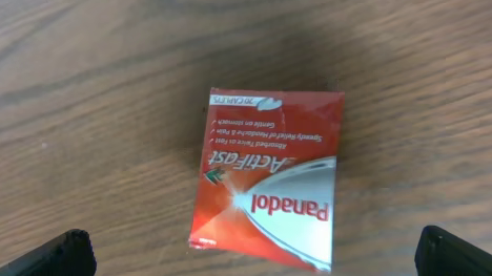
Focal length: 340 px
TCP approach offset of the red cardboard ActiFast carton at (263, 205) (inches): 2.4
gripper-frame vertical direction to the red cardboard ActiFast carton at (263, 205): down
